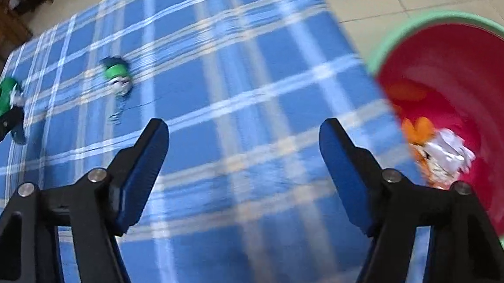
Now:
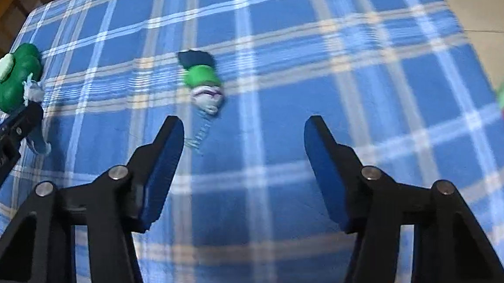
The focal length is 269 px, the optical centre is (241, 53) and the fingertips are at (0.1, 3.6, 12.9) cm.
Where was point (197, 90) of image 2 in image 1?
[112, 81]
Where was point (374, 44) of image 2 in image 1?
[235, 29]
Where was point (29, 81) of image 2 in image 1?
[13, 91]
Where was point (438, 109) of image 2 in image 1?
[286, 67]
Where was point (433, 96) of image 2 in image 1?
[283, 57]
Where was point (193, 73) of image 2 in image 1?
[110, 71]
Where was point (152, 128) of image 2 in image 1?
[93, 115]
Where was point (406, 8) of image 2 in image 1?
out of view
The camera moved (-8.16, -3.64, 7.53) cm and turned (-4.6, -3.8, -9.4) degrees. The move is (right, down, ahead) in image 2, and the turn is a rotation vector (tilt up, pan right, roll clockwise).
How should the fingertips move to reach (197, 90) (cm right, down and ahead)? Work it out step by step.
In image 1: (112, 81)
Lens distortion: too large to triangulate
Depth: about 17.2 cm
Right of the camera = (x - centre x) * depth / focal length = (197 - 241) * 17.2 / 269 = -2.8 cm
Down from the camera = (y - centre y) * depth / focal length = (90 - 53) * 17.2 / 269 = 2.4 cm
From the fingertips = (right, down, depth) - fingertips = (-2.8, 2.4, 17.2) - (0.1, 3.6, 12.9) = (-2.9, -1.2, 4.3) cm
Would closing now pinch that exact spot? no
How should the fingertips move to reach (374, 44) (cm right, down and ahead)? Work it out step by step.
In image 1: (235, 29)
Lens distortion: too large to triangulate
Depth: about 18.3 cm
Right of the camera: about 9.9 cm
Down from the camera: about -0.7 cm
From the fingertips = (right, down, depth) - fingertips = (9.9, -0.7, 18.3) - (0.1, 3.6, 12.9) = (9.8, -4.3, 5.4) cm
Would closing now pinch that exact spot? no
